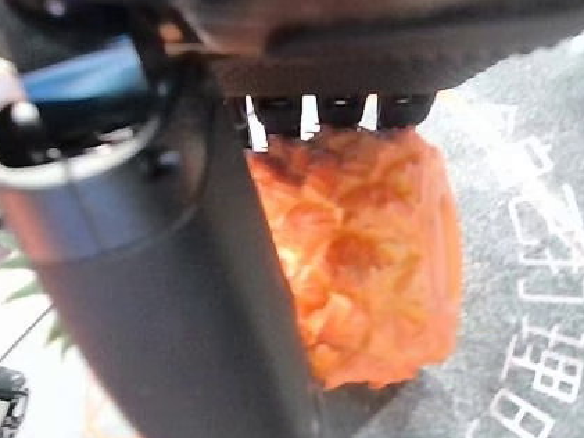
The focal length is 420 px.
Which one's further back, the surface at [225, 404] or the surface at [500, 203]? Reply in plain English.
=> The surface at [500, 203], it's more distant.
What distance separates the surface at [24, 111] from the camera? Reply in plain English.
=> The surface at [24, 111] sits about 0.048 m away.
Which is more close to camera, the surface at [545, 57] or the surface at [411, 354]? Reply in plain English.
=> I'd say the surface at [411, 354].
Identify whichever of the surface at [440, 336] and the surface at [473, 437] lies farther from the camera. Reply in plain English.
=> The surface at [473, 437] is farther.
